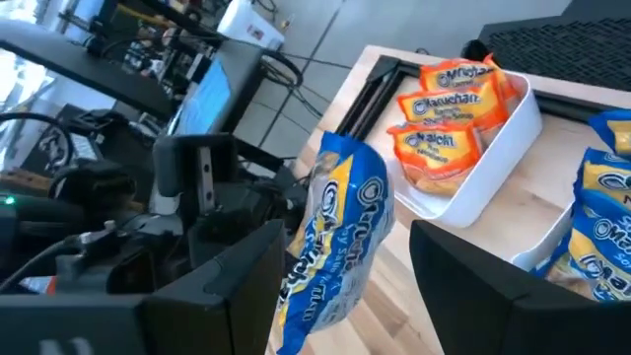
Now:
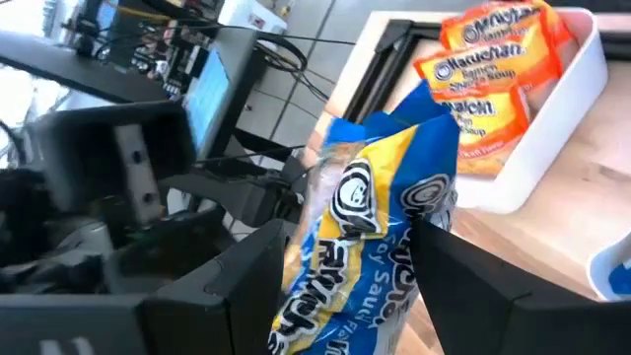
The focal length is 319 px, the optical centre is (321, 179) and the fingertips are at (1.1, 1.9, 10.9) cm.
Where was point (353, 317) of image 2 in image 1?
[328, 271]
